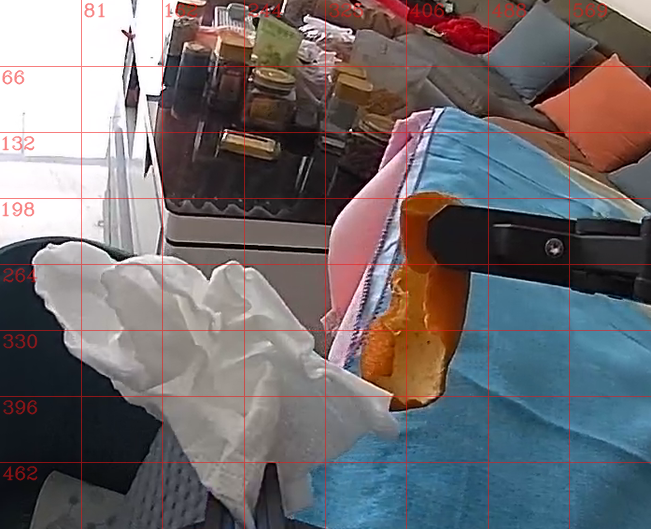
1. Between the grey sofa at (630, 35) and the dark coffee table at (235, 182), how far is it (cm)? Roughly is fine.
roughly 191 cm
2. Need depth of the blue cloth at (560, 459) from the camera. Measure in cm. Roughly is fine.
18 cm from the camera.
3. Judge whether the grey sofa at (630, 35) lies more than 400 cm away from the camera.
No.
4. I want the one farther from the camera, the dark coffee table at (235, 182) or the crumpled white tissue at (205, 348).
The dark coffee table.
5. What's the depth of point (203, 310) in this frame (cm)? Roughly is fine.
The camera is 13 cm from point (203, 310).
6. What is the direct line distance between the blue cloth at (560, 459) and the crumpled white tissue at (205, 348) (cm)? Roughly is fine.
Around 14 cm.
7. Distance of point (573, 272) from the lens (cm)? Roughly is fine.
Roughly 14 cm from the viewpoint.
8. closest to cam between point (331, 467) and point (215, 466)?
Point (215, 466), I think.
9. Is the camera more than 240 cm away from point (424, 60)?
No.
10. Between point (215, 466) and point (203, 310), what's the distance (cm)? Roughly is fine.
The distance is about 4 cm.
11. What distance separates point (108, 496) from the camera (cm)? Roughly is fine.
It's roughly 32 cm from the lens.
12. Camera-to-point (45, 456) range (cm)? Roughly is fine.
About 31 cm.
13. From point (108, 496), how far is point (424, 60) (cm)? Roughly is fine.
103 cm
